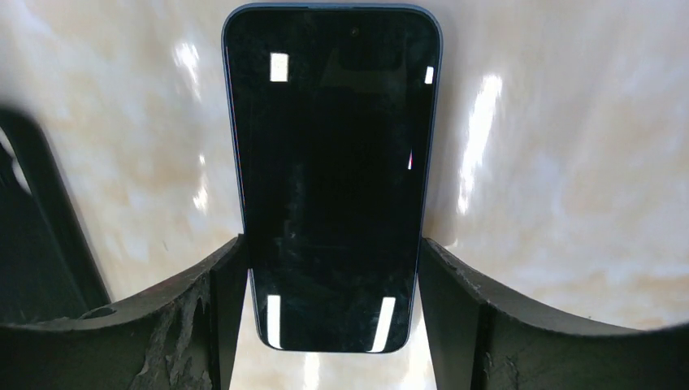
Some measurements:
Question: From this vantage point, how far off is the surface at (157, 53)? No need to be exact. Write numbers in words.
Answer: One hundred thirty-two millimetres.

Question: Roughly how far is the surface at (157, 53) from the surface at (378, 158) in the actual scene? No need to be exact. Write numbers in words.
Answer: Ninety-three millimetres.

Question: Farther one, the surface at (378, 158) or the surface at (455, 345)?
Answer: The surface at (378, 158).

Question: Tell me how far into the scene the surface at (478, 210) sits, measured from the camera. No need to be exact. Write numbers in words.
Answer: One hundred forty-four millimetres.

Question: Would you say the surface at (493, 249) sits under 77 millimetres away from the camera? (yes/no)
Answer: No.

